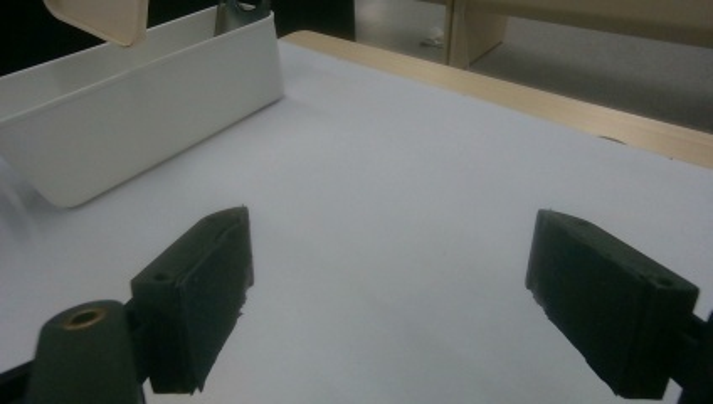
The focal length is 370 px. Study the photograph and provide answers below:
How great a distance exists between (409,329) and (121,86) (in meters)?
0.303

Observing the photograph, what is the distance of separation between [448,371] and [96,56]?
45.0 centimetres

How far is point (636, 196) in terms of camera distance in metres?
0.278

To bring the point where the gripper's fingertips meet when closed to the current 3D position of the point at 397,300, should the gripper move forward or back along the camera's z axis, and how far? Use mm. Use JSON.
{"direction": "forward", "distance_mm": 122}

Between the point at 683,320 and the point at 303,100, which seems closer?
the point at 683,320

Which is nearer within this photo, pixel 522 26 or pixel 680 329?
pixel 680 329

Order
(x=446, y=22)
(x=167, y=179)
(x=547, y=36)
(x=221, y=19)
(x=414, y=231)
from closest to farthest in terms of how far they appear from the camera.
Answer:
(x=414, y=231), (x=167, y=179), (x=221, y=19), (x=446, y=22), (x=547, y=36)

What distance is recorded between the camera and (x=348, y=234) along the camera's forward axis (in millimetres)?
279

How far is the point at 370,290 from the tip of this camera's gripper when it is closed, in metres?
0.139

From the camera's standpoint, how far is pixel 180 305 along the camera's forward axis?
0.208 ft

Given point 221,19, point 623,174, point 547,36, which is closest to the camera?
point 623,174

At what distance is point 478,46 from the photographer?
201.7 cm

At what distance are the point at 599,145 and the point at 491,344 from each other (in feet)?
0.738

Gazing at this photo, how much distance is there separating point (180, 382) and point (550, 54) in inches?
94.20

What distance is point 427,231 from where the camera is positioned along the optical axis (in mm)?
274

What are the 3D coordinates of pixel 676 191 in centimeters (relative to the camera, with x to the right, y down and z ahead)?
(24.5, -0.8, 27.7)

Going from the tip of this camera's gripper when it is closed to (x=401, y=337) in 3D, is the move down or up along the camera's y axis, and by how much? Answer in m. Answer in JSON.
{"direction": "down", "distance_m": 0.074}

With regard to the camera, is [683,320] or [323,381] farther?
[323,381]

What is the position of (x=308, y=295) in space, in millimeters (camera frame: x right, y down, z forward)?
(-31, 62, 243)

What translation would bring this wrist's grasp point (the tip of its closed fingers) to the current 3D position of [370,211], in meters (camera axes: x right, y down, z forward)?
(0.003, 0.001, 0.182)

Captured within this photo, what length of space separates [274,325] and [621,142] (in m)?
0.362

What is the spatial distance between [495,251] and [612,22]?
1540 millimetres

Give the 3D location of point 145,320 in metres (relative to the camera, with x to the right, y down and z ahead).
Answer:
(-0.037, 0.021, 0.065)

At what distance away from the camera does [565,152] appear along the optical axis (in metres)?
0.323

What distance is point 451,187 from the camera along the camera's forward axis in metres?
0.305

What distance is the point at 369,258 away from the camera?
10.26 inches

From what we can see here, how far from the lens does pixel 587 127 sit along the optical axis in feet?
1.241
